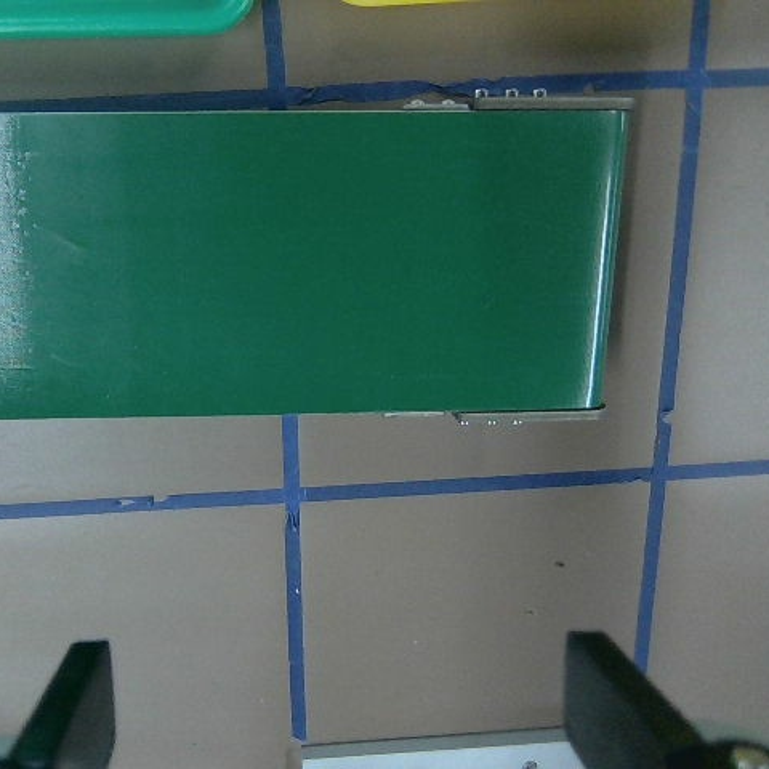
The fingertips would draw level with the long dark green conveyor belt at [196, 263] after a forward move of 21.9 cm.
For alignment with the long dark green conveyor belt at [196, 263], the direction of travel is left.
